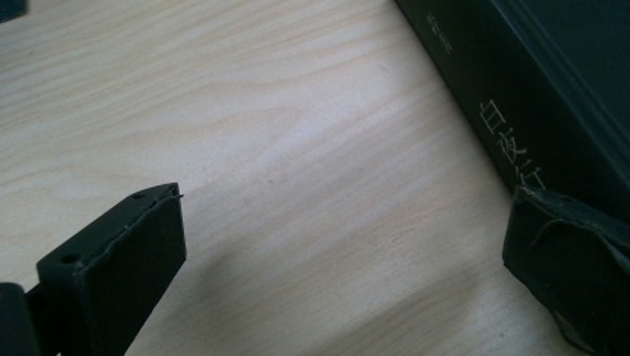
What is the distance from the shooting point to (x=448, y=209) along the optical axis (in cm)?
11.4

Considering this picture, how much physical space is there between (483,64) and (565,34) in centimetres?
2.2

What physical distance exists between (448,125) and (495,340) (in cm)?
7.4

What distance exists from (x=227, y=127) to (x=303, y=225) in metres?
0.048

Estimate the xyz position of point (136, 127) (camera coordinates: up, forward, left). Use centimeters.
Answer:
(1.9, 12.5, 6.8)

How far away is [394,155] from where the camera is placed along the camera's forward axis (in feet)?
0.397

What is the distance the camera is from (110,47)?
0.457ft

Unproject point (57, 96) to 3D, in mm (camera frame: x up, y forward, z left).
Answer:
(33, 130, 103)

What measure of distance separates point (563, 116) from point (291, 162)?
81 millimetres

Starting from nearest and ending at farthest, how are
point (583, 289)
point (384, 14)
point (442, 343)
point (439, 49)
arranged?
point (583, 289) < point (442, 343) < point (439, 49) < point (384, 14)

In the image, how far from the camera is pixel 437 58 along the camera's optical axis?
129 mm

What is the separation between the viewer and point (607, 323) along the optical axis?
0.060m

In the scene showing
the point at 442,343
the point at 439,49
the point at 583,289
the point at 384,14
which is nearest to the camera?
the point at 583,289

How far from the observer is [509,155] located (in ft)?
0.331

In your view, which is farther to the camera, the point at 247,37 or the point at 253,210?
the point at 247,37

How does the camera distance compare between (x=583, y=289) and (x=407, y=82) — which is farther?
(x=407, y=82)

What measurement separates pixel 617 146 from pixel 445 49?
0.224ft

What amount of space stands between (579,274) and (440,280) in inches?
1.74

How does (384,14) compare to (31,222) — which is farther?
(384,14)

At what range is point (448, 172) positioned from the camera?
0.389 feet

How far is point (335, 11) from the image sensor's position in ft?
0.484

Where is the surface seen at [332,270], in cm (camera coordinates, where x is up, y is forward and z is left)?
(-2.9, 10.6, -0.6)

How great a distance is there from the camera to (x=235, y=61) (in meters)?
0.137
